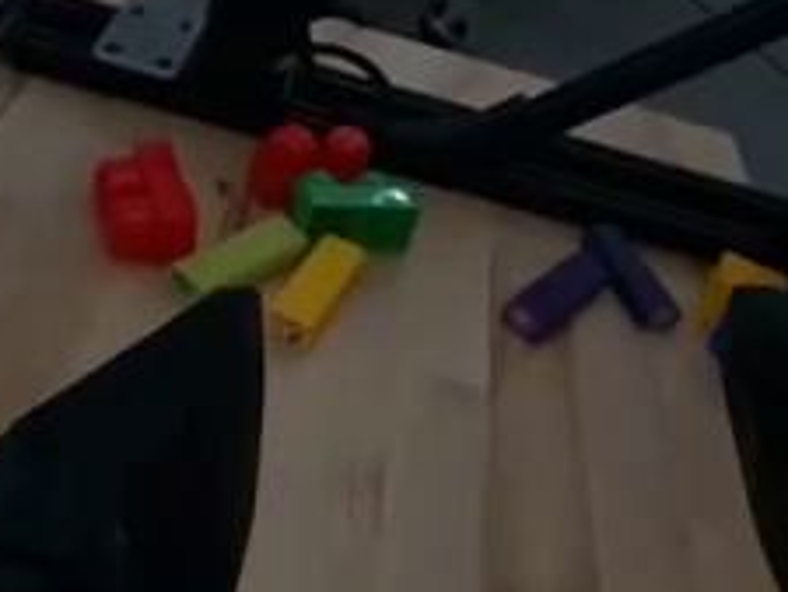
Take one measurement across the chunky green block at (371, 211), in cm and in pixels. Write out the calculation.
Actual span ≈ 6.4 cm
Edge pixels: (295, 211), (418, 211)
Apparent span = 418 − 295 = 123 px
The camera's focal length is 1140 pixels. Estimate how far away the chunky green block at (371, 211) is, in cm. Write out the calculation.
Distance = focal length × actual span ÷ apparent span = 1140 × 6.4 ÷ 123 = 59.3 cm
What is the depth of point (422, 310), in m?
0.58
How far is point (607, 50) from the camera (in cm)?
310.2
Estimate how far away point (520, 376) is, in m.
0.56
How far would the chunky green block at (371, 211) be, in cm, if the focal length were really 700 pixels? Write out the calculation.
Distance = focal length × actual span ÷ apparent span = 700 × 6.4 ÷ 123 = 36.4 cm
